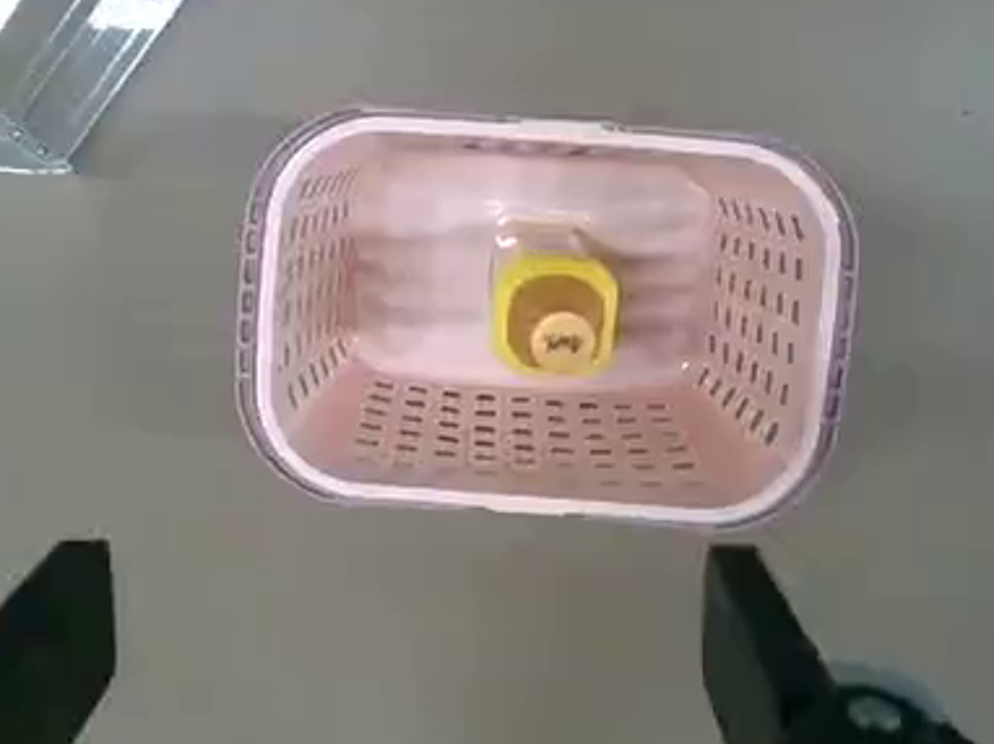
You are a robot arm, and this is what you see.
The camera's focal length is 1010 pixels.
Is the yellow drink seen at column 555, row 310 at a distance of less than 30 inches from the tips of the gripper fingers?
Yes
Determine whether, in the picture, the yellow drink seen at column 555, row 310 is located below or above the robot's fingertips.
Above
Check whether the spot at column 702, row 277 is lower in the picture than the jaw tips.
No
